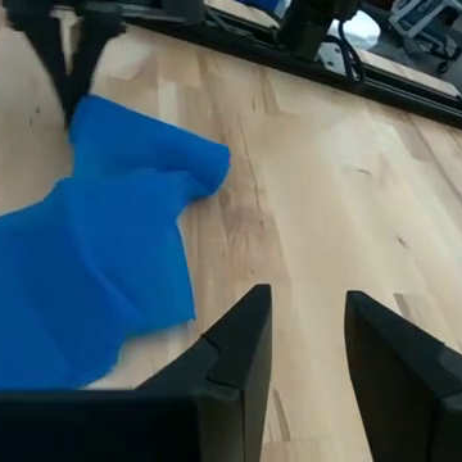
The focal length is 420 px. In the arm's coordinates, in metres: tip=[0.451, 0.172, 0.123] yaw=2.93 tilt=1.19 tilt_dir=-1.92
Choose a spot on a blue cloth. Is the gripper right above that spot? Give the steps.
Blue cloth: at (5, 303)
Where the gripper would land: (203, 460)
Gap right in the picture ≈ -0.108 m
Gap up in the picture ≈ 0.056 m
Picture right, in the arm's axes = (cos(yaw), sin(yaw)) = (cos(2.93), sin(2.93)) = (-0.978, 0.210)
Picture up, in the arm's axes = (-sin(yaw), cos(yaw)) = (-0.210, -0.978)
Move = gap right × picture right + gap up × picture up = -0.108 × (-0.978, 0.210) + 0.056 × (-0.210, -0.978) = (0.094, -0.077) m
Target = tip + move = (0.451, 0.172) + (0.094, -0.077) = (0.545, 0.095) m
Distance to move = √(0.094² + (-0.077)²) = 0.122 m
Lined up (within 0.02 m)? 0.122 ≥ 0.02, so no
